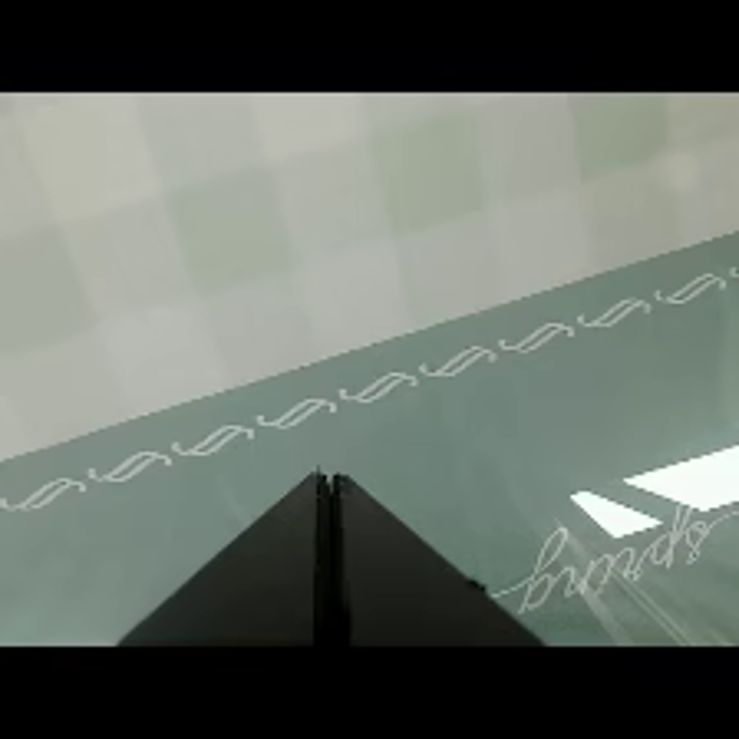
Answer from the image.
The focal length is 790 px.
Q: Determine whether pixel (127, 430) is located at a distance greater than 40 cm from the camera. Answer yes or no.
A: No
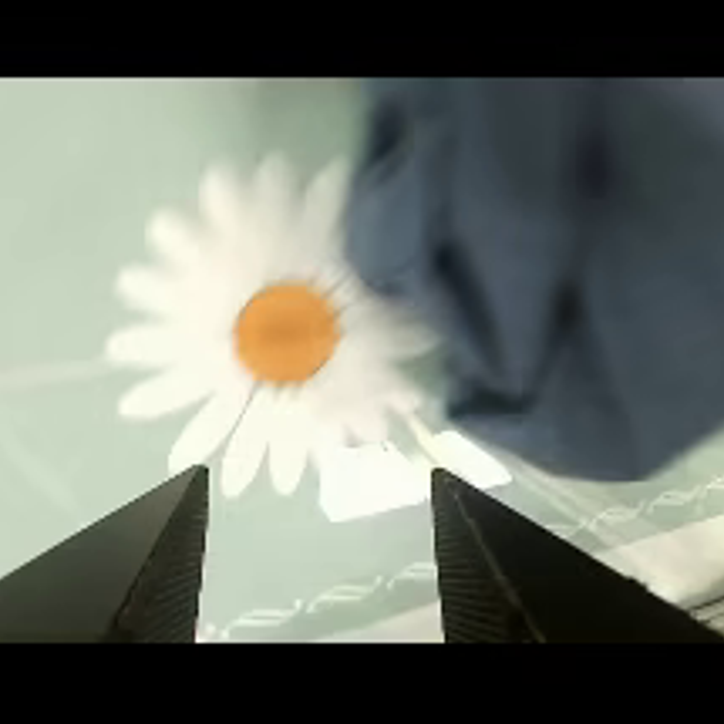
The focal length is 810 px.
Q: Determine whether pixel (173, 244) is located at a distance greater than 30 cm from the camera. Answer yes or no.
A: No
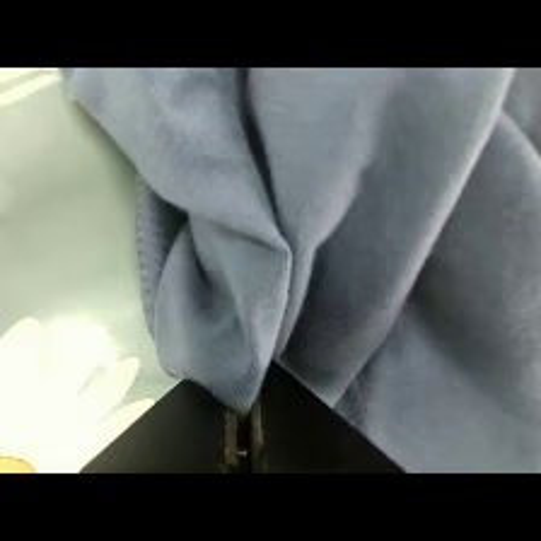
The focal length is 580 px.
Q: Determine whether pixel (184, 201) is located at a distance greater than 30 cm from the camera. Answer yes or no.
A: No
